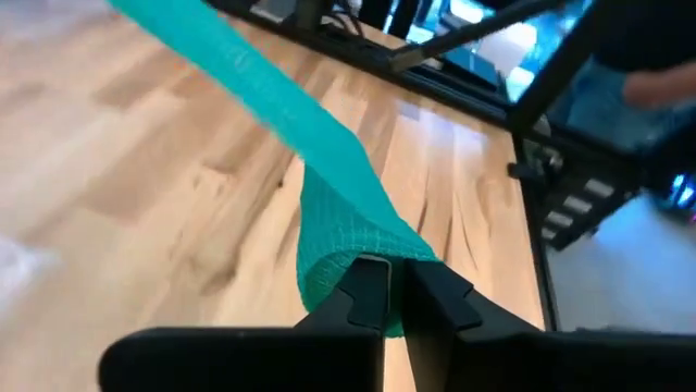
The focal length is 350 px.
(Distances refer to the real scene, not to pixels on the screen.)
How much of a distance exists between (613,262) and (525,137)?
1.571 m

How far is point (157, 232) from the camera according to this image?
0.274 meters

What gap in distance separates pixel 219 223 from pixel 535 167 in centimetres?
52.2

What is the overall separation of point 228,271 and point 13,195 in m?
0.168

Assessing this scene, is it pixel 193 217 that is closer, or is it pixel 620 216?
pixel 193 217

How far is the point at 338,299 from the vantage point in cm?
6.9

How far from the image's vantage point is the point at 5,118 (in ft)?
0.991

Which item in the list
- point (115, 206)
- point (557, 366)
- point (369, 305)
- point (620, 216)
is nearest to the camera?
point (557, 366)

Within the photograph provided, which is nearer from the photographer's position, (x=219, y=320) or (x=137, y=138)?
(x=219, y=320)

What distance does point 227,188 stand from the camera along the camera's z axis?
32.3 cm

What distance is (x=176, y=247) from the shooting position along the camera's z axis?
271 millimetres

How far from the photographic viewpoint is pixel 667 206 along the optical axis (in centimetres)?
216.0

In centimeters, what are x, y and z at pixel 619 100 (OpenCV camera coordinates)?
(66.3, -24.5, 85.9)

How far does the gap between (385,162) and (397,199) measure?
5.9 cm

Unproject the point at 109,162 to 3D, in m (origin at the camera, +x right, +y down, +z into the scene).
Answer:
(-0.211, -0.032, 0.303)

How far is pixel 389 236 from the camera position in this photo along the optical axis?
0.097m

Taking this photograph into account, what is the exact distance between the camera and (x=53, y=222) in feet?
0.836

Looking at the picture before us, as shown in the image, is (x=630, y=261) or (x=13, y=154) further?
(x=630, y=261)

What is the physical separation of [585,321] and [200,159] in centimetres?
159.8

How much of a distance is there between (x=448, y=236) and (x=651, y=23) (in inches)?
34.17

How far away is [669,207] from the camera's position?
84.95 inches

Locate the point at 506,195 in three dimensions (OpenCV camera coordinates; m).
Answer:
(0.199, -0.006, 0.449)

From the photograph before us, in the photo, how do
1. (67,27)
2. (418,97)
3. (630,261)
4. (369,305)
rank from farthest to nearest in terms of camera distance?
(630,261) > (418,97) > (67,27) > (369,305)
